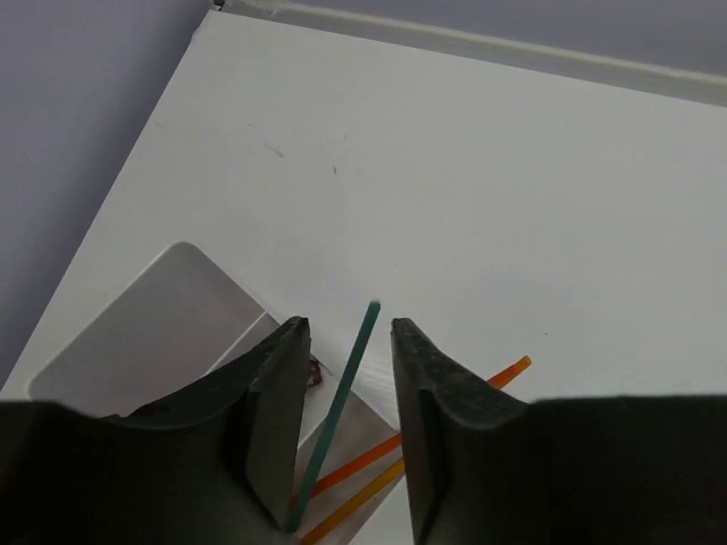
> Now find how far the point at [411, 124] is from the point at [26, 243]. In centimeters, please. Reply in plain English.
Looks like 31.9 centimetres.
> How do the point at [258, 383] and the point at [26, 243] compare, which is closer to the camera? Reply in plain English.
The nearer one is the point at [258, 383].
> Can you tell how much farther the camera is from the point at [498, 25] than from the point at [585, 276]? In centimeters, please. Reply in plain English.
That's about 8.1 centimetres.
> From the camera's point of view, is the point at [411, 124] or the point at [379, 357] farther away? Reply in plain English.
The point at [411, 124] is farther.
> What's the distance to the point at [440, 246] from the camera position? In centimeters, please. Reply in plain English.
The camera is 32.7 centimetres from the point at [440, 246].
